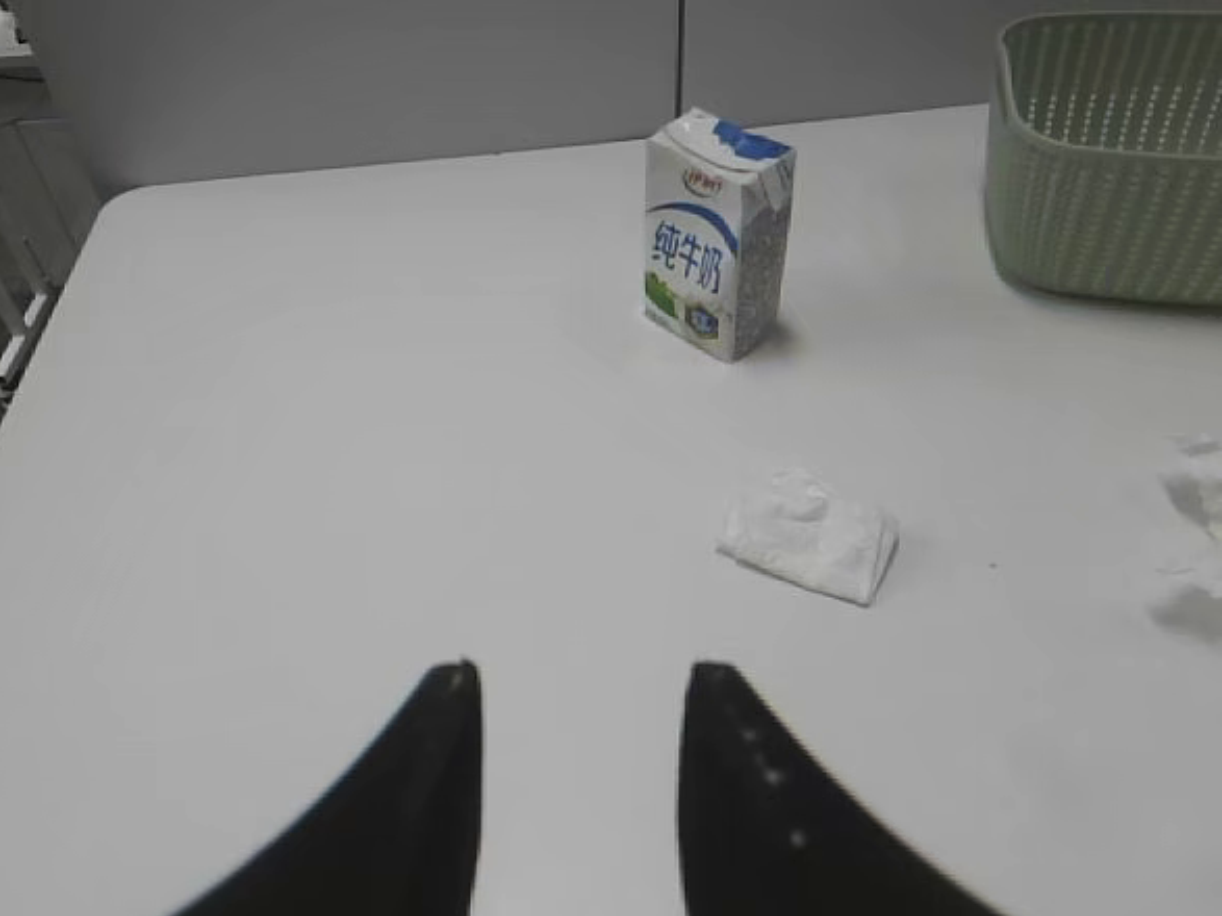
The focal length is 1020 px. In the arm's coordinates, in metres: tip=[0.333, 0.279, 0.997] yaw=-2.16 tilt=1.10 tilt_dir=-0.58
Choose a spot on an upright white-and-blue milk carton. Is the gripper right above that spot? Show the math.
Upright white-and-blue milk carton: pixel (717, 234)
Spot straight below the gripper: below the image
Error right in the image ≈ 0.064 m
Error up in the image ≈ 0.331 m
Image right, in the arm's axes = (cos(yaw), sin(yaw)) = (cos(-2.16), sin(-2.16)) = (-0.556, -0.831)
Image up, in the arm's axes = (-sin(yaw), cos(yaw)) = (0.831, -0.556)
Move = error right × image right + error up × image up = 0.064 × (-0.556, -0.831) + 0.331 × (0.831, -0.556) = (0.239, -0.237) m
New position = tip + move = (0.333, 0.279) + (0.239, -0.237) = (0.572, 0.042) m
Distance to move = √(0.239² + (-0.237)²) = 0.337 m
Lined up (within 0.02 m)? 0.337 ≥ 0.02, so no
